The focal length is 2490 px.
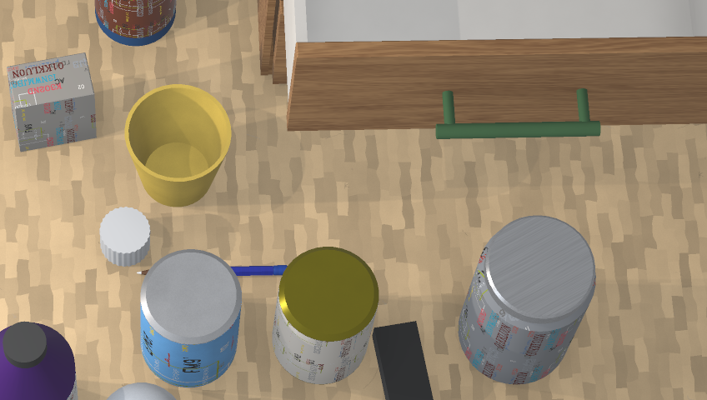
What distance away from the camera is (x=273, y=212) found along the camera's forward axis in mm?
1964

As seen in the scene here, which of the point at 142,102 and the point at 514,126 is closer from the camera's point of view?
the point at 514,126

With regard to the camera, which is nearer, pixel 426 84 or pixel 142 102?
pixel 426 84

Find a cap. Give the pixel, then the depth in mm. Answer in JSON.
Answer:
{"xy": [124, 236], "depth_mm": 1916}

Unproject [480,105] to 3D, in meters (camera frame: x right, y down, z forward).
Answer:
(0.092, -0.069, 1.809)

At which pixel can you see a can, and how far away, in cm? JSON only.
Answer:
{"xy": [189, 317], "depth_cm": 180.9}

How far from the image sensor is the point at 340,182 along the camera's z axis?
1978mm

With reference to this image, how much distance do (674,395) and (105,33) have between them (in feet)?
1.763

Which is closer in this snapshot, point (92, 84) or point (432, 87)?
point (432, 87)

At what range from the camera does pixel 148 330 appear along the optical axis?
182.4cm

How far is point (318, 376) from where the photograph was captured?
74.42 inches

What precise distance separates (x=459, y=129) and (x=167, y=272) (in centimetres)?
24.0

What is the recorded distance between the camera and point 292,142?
6.523 feet

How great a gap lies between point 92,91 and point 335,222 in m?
0.221

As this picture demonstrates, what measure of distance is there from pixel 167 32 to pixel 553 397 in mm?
429

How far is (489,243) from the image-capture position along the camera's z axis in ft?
5.988

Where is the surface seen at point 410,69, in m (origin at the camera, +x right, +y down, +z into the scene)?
(0.040, -0.091, 1.746)

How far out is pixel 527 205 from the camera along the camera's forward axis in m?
1.983

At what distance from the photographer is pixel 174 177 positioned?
1965 millimetres
